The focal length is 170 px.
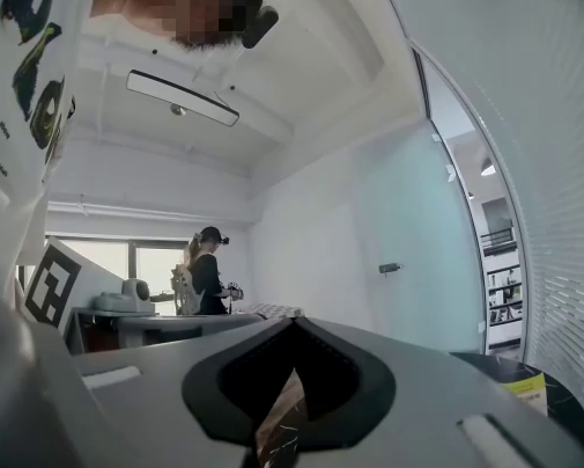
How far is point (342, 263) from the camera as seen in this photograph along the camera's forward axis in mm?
1841

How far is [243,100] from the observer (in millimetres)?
2079

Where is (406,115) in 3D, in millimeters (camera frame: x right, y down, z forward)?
(1210, -1271, 1439)

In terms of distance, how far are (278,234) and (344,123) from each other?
177.2 cm

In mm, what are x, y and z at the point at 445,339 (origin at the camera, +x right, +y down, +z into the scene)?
(1354, 947, 1090)

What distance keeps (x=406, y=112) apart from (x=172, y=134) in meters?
3.309

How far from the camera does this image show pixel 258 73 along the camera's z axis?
176.4 centimetres

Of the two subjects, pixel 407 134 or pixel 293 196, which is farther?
pixel 293 196

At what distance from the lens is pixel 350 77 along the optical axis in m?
1.773

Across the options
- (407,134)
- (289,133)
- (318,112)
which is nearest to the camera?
(407,134)

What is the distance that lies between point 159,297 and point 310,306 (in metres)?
2.420

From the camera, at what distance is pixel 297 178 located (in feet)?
7.852

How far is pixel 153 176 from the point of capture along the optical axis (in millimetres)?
2301

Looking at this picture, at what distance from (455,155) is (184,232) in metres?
3.798

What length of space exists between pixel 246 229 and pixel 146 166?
2029 mm

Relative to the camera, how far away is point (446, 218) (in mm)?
1191

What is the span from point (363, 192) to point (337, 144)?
2.560 ft

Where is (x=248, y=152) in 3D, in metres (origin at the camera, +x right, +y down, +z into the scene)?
(-0.818, -1.502, 3.014)

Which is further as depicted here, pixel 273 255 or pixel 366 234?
pixel 273 255

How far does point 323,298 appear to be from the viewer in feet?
6.465

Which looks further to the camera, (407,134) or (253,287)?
(253,287)

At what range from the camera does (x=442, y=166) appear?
47.68 inches

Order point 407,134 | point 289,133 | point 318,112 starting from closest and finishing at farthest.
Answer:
point 407,134 < point 318,112 < point 289,133
